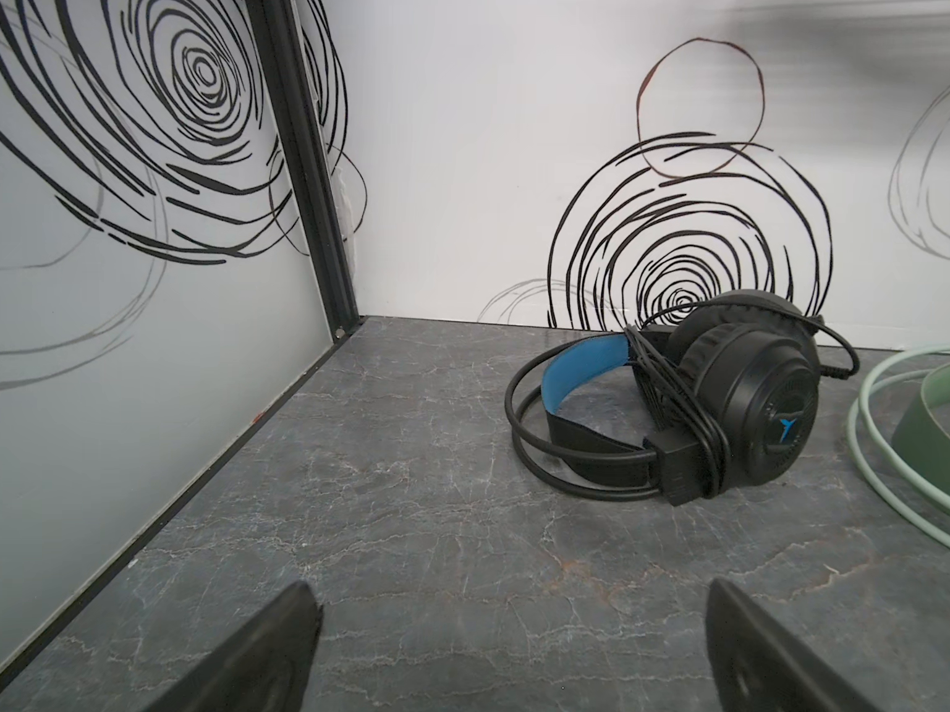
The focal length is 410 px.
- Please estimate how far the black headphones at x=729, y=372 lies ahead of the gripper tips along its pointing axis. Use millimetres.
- 153 millimetres
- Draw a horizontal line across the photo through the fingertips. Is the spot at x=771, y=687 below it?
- yes
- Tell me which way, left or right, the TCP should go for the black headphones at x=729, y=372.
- right
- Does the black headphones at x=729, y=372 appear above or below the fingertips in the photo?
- above
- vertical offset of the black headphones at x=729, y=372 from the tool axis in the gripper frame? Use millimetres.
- 27 millimetres down
